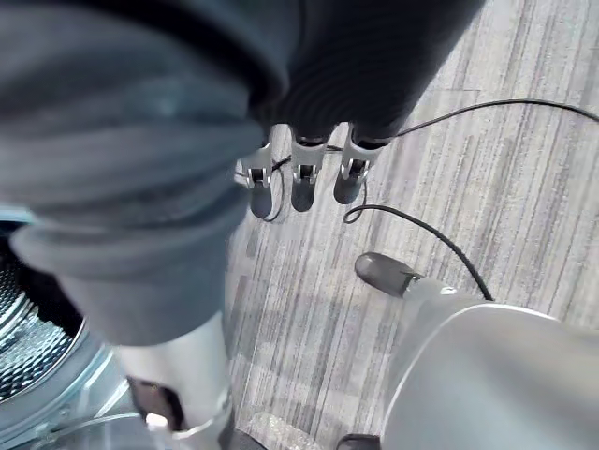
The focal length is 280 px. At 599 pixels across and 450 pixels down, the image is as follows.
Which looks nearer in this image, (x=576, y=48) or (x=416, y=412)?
(x=416, y=412)

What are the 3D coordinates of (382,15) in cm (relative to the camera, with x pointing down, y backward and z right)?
(-3.8, -4.7, 1.5)

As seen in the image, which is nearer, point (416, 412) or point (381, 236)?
point (416, 412)

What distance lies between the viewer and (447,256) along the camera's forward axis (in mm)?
540

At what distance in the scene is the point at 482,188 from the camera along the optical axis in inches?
20.36

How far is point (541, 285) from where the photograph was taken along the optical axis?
47.7 cm

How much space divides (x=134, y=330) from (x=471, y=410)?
163 millimetres

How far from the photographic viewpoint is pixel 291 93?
0.213ft

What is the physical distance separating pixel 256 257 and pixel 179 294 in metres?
0.680

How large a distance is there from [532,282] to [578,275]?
6.6 centimetres

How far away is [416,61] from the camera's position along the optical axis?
60 mm

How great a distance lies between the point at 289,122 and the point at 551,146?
0.611 m

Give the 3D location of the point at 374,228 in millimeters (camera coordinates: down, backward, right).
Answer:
(-19, -599, 178)

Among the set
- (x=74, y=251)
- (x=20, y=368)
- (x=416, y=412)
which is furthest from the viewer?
(x=20, y=368)

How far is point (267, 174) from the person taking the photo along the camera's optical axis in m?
0.128

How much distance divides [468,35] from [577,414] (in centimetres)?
66.2

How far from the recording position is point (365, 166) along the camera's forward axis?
144 mm

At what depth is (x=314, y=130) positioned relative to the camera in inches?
3.45

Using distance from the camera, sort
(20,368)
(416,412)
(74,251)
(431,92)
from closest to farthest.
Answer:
(74,251), (416,412), (20,368), (431,92)

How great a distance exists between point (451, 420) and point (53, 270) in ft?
0.594

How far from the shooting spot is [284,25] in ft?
0.143

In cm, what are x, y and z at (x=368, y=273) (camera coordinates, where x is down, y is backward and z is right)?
(7.4, -57.7, 15.8)
